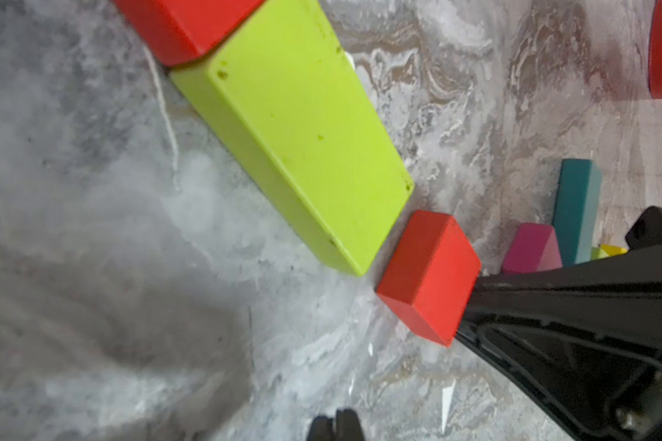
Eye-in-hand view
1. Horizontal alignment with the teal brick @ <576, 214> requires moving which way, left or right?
right
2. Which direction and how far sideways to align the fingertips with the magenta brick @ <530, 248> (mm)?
90 to the right
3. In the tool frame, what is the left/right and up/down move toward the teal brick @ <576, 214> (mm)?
130 to the right, 26 down
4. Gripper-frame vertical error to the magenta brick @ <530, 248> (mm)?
22 down
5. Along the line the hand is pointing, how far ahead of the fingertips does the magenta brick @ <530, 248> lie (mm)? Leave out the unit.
99
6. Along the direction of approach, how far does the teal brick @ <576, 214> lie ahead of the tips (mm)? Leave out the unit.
135
